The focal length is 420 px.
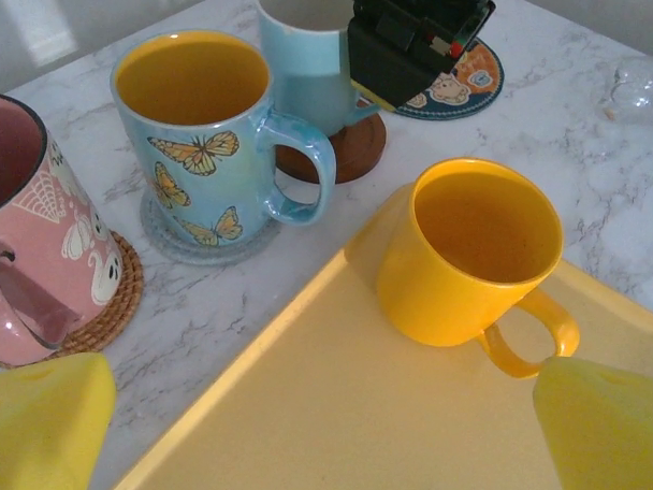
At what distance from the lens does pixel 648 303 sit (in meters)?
0.31

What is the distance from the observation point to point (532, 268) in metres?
0.23

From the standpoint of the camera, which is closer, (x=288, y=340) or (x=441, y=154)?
(x=288, y=340)

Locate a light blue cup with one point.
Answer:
(303,57)

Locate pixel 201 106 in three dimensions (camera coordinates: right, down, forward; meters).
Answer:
(-0.083, -0.092, 0.278)

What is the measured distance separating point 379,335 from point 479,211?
0.334 feet

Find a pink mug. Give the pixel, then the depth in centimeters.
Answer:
[20, 217], 17.6 centimeters

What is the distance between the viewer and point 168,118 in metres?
0.27

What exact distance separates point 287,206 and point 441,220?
0.341 ft

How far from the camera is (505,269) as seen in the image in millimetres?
264

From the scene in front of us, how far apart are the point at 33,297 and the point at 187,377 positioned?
97 millimetres

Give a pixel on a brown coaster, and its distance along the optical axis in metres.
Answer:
(348, 155), 0.358 metres

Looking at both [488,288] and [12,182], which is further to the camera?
[12,182]

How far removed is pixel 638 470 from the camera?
0.219 feet

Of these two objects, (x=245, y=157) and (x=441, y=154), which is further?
(x=441, y=154)

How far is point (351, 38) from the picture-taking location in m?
0.24

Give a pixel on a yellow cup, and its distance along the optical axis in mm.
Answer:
[466,255], 296 mm

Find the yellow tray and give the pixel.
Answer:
[301,421]

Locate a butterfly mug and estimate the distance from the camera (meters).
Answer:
[197, 131], 0.205 meters

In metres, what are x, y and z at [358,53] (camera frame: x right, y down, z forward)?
(0.019, -0.115, 0.251)

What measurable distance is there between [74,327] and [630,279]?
39.3cm

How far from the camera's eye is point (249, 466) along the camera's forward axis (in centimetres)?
23.0

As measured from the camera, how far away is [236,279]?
0.968ft
